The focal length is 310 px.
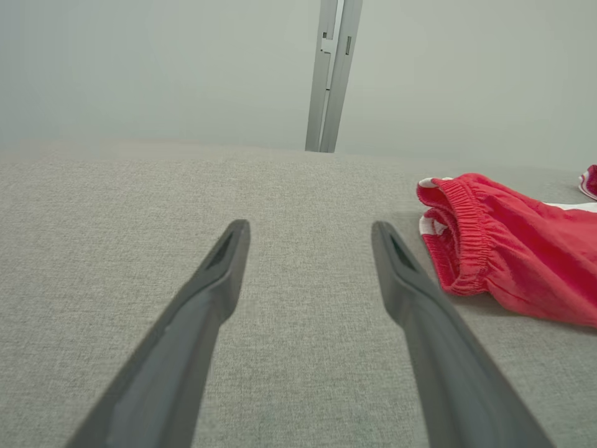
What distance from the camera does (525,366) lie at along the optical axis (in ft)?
0.66

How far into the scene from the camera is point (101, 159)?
366mm

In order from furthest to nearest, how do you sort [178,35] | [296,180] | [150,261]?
[178,35], [296,180], [150,261]

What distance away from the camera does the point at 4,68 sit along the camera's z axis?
1.960 ft

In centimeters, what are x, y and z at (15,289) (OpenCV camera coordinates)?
(-19.8, 4.6, 20.6)

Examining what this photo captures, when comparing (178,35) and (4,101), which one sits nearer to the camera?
(178,35)

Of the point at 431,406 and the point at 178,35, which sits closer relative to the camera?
the point at 431,406

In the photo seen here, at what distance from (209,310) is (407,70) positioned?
2.434ft

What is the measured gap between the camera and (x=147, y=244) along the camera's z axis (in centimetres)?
25.0

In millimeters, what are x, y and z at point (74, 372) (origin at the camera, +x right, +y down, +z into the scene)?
(-128, 85, 171)

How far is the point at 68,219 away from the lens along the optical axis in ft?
0.87

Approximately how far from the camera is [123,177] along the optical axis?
0.33 meters

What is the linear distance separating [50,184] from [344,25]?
590mm

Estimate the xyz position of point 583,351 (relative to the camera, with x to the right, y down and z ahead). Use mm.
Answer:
(206, 93, 213)

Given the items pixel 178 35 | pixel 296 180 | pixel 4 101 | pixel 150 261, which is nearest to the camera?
pixel 150 261

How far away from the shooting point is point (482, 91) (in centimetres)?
70.2

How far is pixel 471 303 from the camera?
0.23m

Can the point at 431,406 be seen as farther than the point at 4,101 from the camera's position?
No

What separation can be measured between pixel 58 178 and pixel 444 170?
0.49 meters

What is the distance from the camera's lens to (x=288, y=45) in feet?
2.02

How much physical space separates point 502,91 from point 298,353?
81.6 cm

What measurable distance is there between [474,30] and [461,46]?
38 mm

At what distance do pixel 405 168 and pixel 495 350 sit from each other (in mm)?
280
